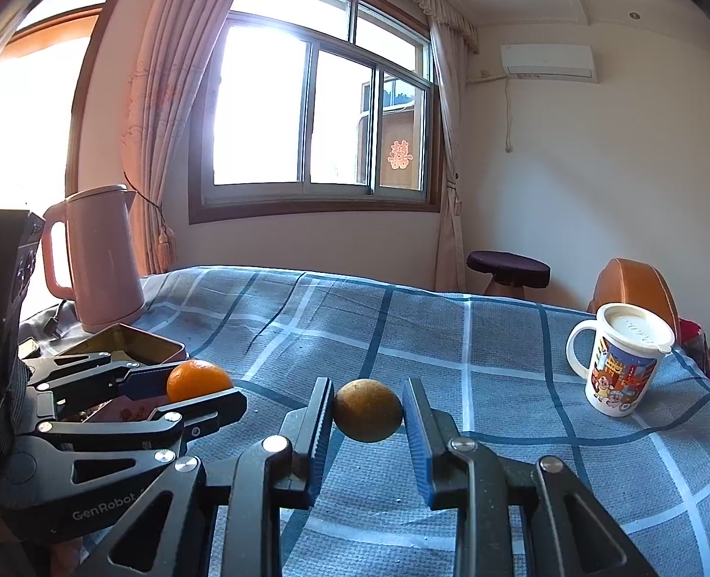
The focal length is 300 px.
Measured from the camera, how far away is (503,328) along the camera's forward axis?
0.324 m

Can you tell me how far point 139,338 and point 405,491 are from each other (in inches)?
12.32

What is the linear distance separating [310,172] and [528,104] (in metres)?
1.837

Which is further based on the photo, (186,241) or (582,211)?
(582,211)

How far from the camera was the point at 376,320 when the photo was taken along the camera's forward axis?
1.178 feet

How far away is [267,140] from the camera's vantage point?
4.298 ft

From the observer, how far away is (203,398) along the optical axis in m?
0.123

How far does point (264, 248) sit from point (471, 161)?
1.885 meters

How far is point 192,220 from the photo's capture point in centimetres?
107.5

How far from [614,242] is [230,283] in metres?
2.347

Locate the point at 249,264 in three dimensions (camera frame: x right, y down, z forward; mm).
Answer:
(-482, -115, 1312)

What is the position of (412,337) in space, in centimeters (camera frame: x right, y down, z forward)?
(6.7, 5.6, 33.8)

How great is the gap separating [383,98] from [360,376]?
1.931 meters

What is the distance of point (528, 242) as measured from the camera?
6.735 ft

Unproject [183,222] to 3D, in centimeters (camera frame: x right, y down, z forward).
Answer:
(-68.9, -27.5, 104.7)

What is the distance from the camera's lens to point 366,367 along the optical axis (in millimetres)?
305

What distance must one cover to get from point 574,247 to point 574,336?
209.1cm

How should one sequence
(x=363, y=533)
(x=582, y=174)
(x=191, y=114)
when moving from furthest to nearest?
(x=582, y=174)
(x=191, y=114)
(x=363, y=533)

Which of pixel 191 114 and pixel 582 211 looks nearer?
pixel 191 114

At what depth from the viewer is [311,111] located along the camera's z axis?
1377 mm

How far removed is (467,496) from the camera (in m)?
0.054

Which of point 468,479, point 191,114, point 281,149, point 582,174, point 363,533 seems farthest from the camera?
point 582,174

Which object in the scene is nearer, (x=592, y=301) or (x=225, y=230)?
(x=225, y=230)
